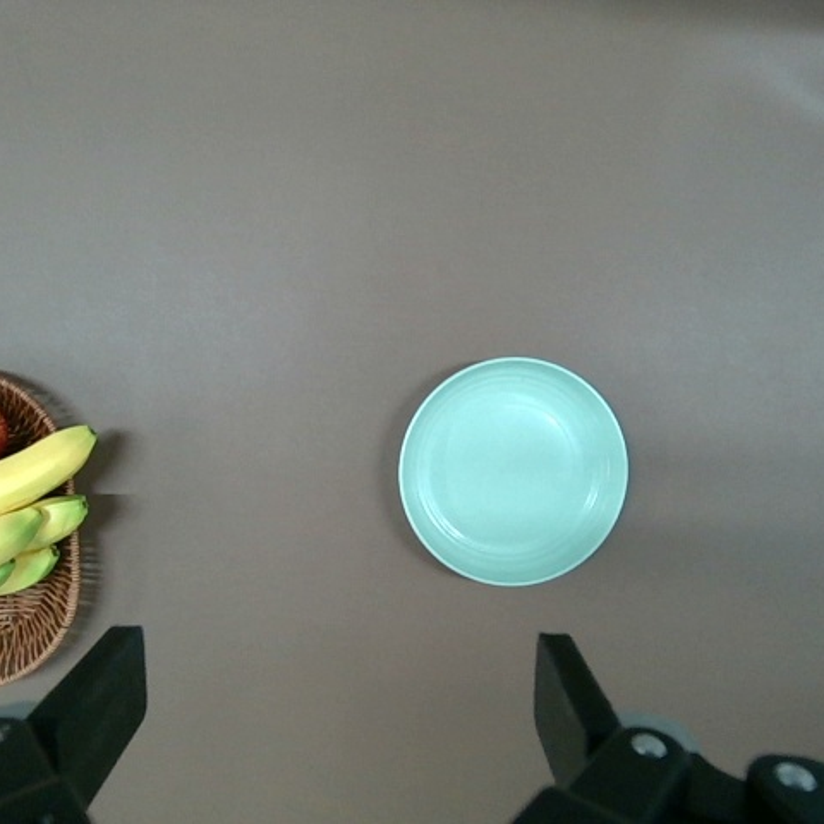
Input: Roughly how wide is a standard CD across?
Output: A standard CD is about 12 centimetres in diameter.
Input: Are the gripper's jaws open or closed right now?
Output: The gripper is open, with its two fingers spread well apart.
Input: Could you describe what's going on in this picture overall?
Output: A plain grey-brown surface is seen from above, with a round mint-green plate on it and a wicker basket of bananas partly in view at the left edge. Two black gripper fingers reach in from the bottom corners, and neither is holding anything.
Input: Does the mint-green plate at pixel (514, 567) stretch wider than 400 mm? Answer in JSON.
Output: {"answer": false}
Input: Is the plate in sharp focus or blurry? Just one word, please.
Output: Sharp
Input: Looking at this photo, what's the depth of the mint-green plate at pixel (514, 567)? Measure in millimeters. Answer in JSON.
Output: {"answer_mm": 589}
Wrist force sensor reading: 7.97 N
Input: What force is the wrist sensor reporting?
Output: The wrist force sensor reports 7.97 N.
